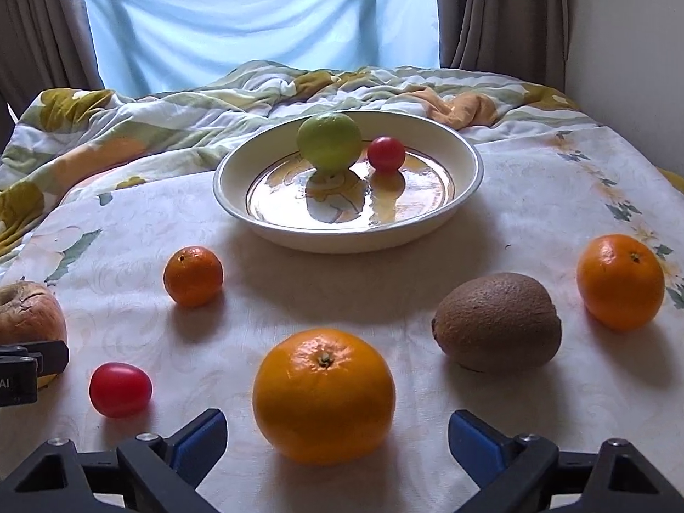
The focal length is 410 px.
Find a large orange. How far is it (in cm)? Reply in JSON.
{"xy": [324, 395], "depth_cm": 14.5}
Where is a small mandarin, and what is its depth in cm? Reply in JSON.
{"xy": [193, 275], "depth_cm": 22.3}
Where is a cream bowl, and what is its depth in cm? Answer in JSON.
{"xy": [467, 146], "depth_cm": 28.0}
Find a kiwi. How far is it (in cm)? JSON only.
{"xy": [498, 321], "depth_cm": 17.1}
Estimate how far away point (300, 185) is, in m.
0.311
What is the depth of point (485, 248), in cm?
24.9
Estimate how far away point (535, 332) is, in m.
0.167
